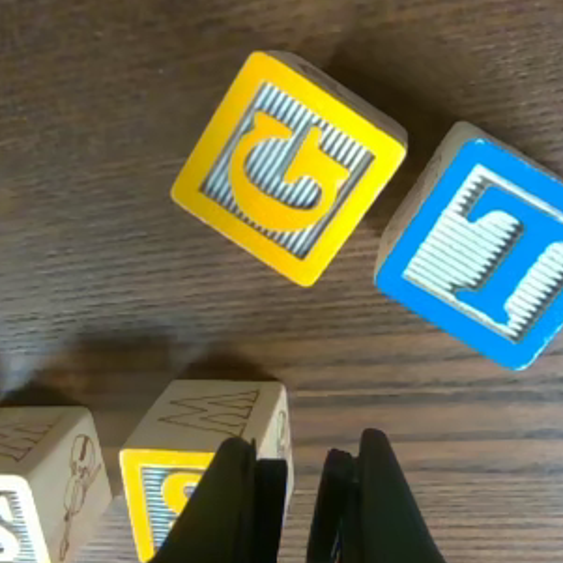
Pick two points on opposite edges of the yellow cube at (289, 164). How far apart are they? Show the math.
True span ~ 3.0 cm
Edge pixels: (213, 114), (363, 213)
Apparent span = sqrt((363 - 213)**2 + (213 - 114)**2) = 180 px
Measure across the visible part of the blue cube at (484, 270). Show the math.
True span ~ 3.0 cm
Edge pixels: (447, 329), (549, 172)
Apparent span = sqrt((549 - 447)**2 + (329 - 172)**2) = 187 px
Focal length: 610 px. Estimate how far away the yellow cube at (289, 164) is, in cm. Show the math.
Distance = focal length * true span / apparent span = 610 * 3.0 / 180 = 10.2 cm
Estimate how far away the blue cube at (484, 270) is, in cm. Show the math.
Distance = focal length * true span / apparent span = 610 * 3.0 / 187 = 9.8 cm
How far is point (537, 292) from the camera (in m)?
0.098
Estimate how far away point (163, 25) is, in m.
0.130
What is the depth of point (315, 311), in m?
0.141
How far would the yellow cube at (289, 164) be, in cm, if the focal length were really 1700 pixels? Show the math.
Distance = focal length * true span / apparent span = 1700 * 3.0 / 180 = 28.3 cm
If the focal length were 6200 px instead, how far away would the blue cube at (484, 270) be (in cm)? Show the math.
Distance = focal length * true span / apparent span = 6200 * 3.0 / 187 = 99.5 cm
